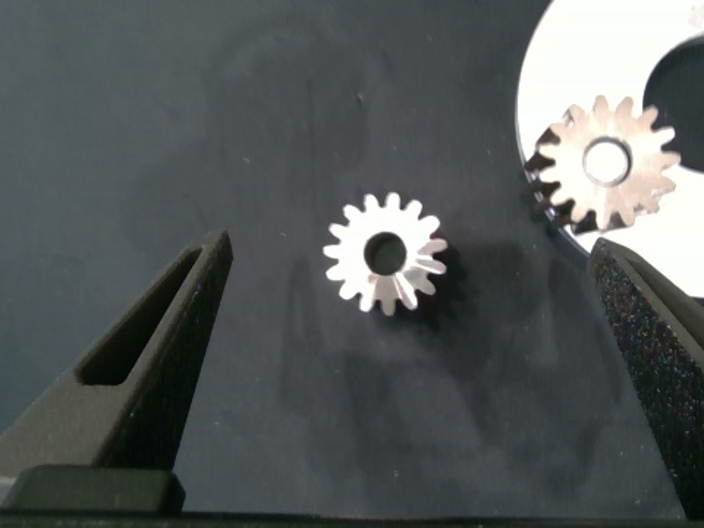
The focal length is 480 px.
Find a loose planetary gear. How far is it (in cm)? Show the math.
Location: (383, 255)
Opposite edges: (335, 259), (446, 247)
Size in pixels = √((446 − 335)² + (259 − 247)²) = 112 px
True size ≈ 3.9 cm
Distance from the camera = focal length × true size / size in pixels = 480 × 3.9 / 112 = 16.7 cm
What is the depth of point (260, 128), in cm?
19.7
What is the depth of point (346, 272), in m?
0.168
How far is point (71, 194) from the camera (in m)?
0.206
